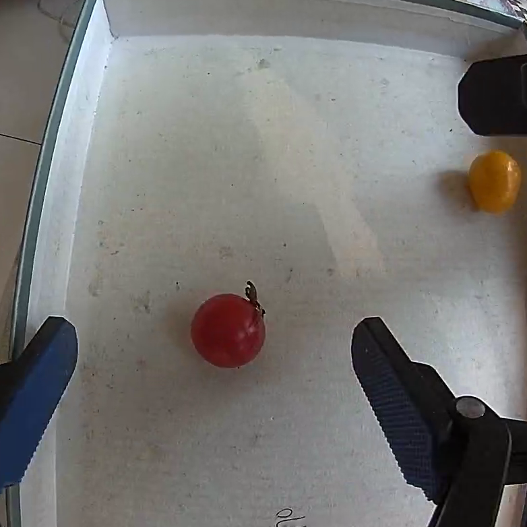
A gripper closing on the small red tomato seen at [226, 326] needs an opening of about 0.9 inches.
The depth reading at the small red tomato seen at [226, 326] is 4.7 inches.
